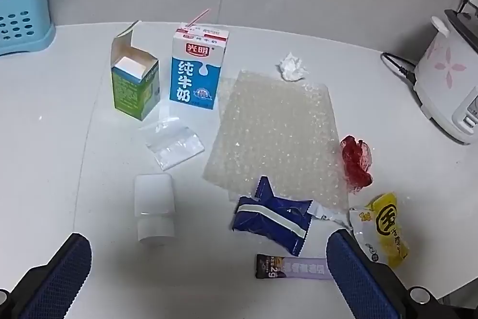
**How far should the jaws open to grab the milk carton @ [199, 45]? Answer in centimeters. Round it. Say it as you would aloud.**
Six centimetres

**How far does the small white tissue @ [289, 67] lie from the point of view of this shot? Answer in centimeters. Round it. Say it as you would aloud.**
Forty-seven centimetres

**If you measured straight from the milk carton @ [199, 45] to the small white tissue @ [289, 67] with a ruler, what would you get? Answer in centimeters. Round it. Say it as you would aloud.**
Twenty centimetres

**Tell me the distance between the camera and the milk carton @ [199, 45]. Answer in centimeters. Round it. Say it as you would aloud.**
Thirty-three centimetres

